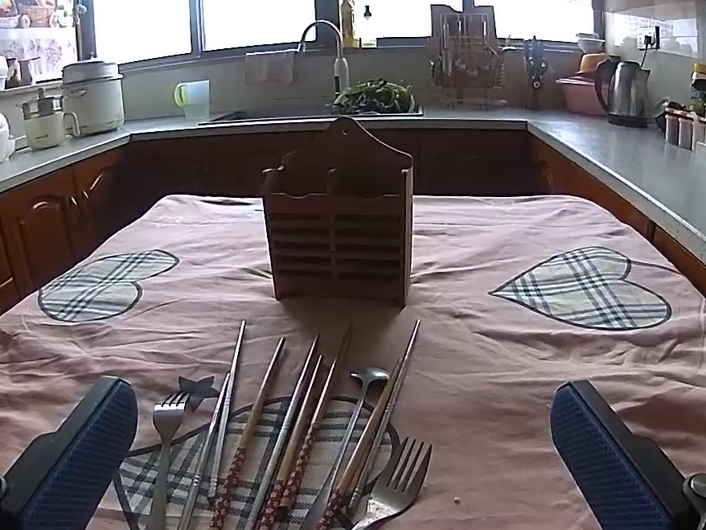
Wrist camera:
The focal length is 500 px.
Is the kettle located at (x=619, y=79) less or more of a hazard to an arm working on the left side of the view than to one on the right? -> less
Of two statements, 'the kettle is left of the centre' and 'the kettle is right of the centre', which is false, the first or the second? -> the first
